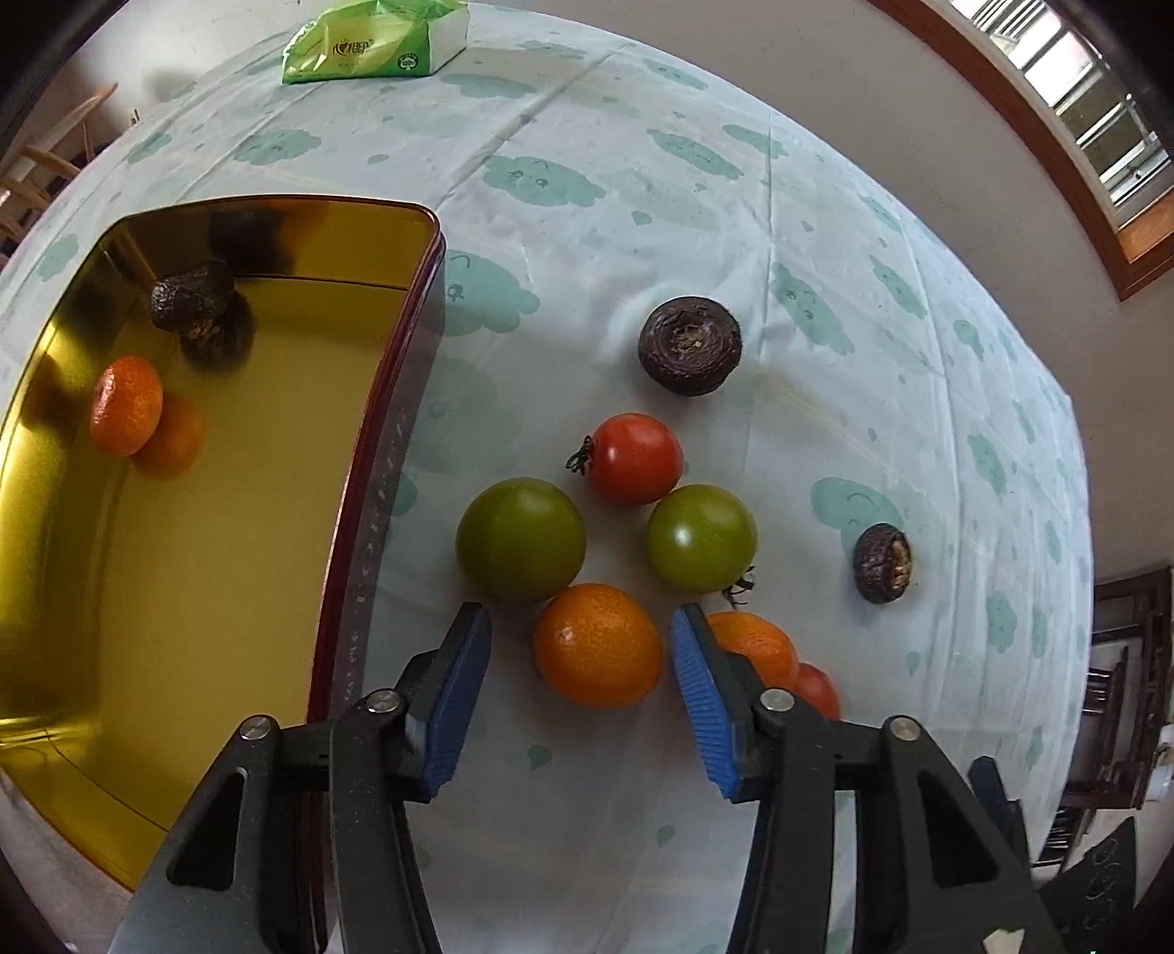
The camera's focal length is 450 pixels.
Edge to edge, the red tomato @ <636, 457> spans 31 mm.
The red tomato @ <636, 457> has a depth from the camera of 139 mm.
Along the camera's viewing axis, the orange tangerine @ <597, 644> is 116 mm out.
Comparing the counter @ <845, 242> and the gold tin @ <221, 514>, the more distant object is the counter.
